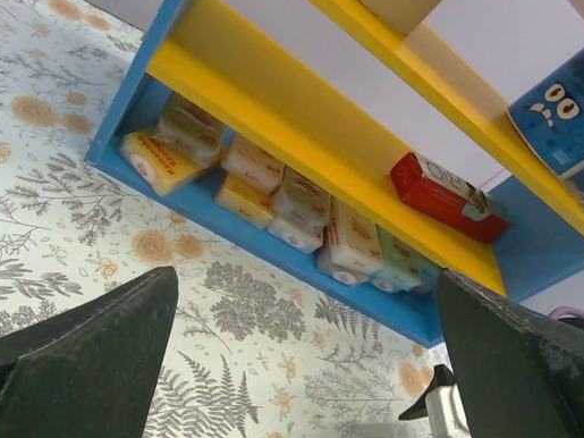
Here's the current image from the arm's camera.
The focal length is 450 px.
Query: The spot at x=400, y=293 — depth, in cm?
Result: 64.4 cm
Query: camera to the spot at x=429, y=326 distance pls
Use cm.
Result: 63.1 cm
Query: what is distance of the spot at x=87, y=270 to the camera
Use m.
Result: 0.392 m
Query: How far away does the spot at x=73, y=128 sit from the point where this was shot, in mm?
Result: 473 mm
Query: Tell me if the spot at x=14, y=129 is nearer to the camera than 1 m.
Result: yep
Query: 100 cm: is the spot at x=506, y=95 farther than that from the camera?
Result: nope
